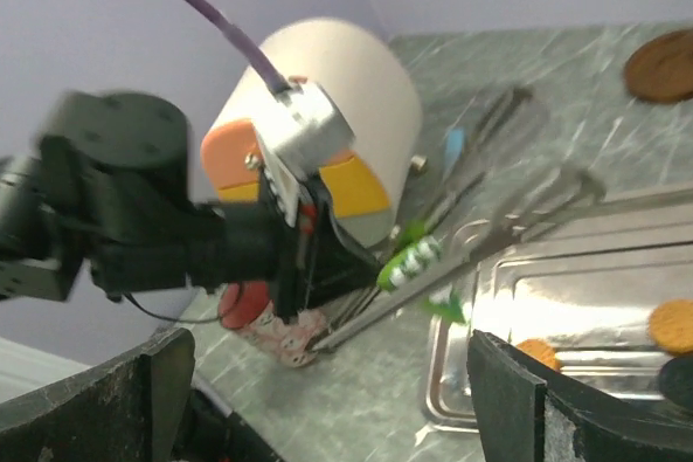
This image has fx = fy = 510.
From the camera's view, is it false that the orange cookie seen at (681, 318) is to the left of the gripper? Yes
Should a planner that only sees the right half of the picture be able to grasp the tray seen at (568, 291)? Yes
If someone looks at a mirrored copy of this photo, which side, left or right, should they search for the orange cookie? Left
